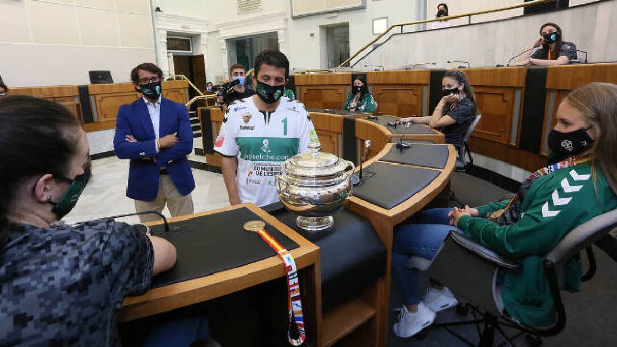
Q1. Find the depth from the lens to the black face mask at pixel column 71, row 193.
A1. The picture puts the black face mask at pixel column 71, row 193 at a depth of 97 centimeters.

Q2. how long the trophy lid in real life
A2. A ruler laid along the trophy lid would read about 21 centimeters.

